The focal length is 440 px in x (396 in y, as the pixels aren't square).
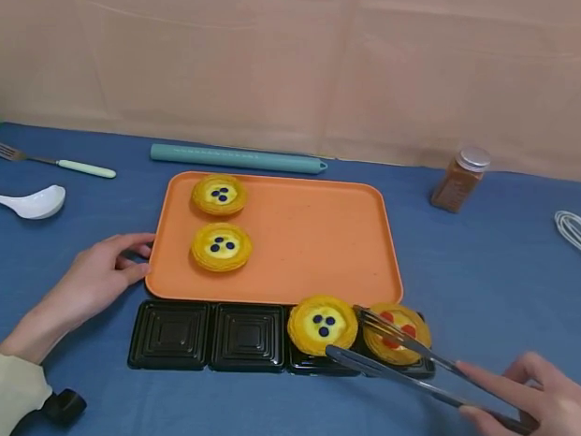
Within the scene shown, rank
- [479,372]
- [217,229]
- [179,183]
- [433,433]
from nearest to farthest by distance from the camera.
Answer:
1. [479,372]
2. [433,433]
3. [217,229]
4. [179,183]

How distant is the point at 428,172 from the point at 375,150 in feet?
0.339

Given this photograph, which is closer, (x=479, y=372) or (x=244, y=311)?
(x=479, y=372)

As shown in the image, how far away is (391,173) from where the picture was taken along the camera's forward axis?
2.357ft

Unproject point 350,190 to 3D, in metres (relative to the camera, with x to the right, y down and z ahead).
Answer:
(0.087, -0.045, 0.651)

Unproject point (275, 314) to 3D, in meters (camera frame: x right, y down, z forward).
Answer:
(-0.017, 0.121, 0.514)

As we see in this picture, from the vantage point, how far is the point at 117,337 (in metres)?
0.476

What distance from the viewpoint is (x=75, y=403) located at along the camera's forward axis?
15.97 inches

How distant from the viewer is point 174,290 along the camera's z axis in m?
0.512

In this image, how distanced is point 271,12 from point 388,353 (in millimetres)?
440

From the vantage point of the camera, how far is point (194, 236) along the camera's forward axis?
21.76 inches

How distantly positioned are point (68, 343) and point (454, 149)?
0.599 meters

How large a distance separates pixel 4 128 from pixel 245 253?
45.5 centimetres

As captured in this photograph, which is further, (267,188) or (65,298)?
(267,188)

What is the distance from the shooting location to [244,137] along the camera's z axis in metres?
0.682

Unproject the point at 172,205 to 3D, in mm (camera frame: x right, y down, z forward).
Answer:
(-157, -18, 586)

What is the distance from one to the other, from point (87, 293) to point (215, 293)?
0.143m

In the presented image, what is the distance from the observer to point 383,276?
568mm

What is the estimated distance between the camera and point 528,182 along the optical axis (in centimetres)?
75.4

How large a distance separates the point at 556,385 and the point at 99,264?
0.415 metres

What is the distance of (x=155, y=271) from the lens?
52.6 centimetres

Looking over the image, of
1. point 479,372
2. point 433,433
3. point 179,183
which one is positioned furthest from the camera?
point 179,183

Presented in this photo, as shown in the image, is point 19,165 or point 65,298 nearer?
point 65,298
